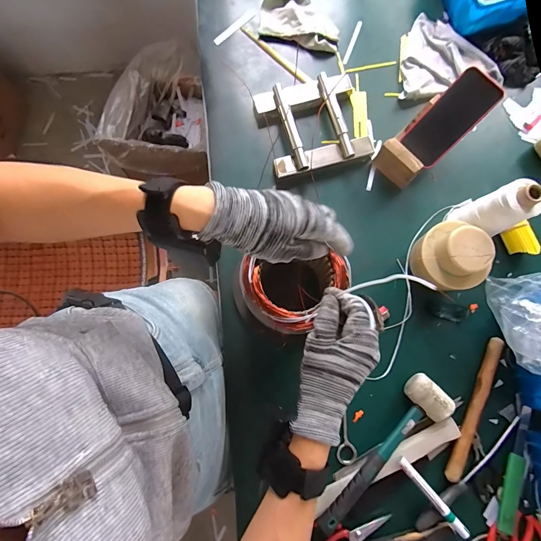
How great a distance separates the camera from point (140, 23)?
1.31 m

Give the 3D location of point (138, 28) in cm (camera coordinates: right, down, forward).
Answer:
(-52.8, -96.9, 131.5)

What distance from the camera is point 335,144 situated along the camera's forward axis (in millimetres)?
628

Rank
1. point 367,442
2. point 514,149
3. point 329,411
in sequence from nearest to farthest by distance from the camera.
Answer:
point 329,411, point 367,442, point 514,149

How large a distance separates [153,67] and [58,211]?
1.07 metres

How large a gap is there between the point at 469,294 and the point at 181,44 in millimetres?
1505

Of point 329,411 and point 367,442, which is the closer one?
point 329,411

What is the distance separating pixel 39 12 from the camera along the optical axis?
3.883ft

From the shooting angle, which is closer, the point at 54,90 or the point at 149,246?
the point at 149,246

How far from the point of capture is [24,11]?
46.00 inches

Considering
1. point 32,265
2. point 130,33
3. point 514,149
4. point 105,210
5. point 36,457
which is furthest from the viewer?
point 130,33

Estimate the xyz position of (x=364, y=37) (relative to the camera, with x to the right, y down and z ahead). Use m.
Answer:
(0.199, -0.492, 0.693)

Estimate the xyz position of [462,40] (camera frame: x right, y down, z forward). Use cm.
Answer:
(40.4, -48.3, 68.9)

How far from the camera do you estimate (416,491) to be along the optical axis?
0.53 m

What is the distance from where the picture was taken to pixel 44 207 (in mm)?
265

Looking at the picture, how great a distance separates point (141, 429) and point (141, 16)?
1.57 meters

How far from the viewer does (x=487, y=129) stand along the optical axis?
67.5 centimetres

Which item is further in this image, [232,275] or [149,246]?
[149,246]

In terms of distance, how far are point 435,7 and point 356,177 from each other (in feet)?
1.48

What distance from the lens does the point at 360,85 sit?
2.223ft

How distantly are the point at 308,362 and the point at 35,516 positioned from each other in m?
0.22

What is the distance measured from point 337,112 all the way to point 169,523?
662 millimetres

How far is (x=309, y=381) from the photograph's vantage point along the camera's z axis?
31.2 cm
